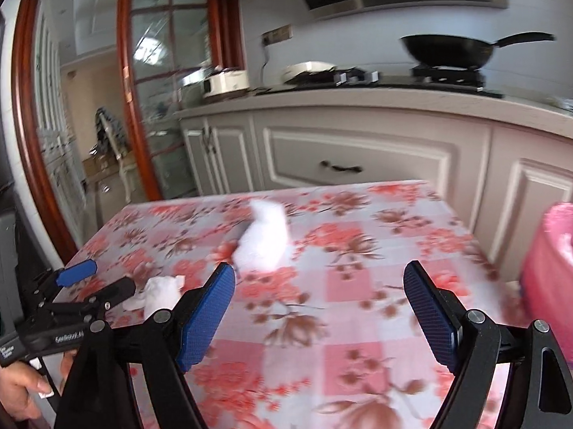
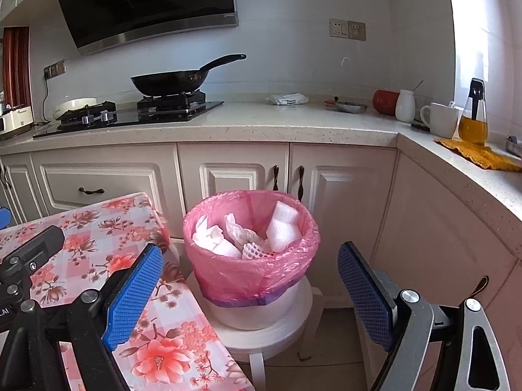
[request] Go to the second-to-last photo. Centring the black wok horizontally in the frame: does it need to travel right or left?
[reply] left
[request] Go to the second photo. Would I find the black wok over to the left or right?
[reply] left
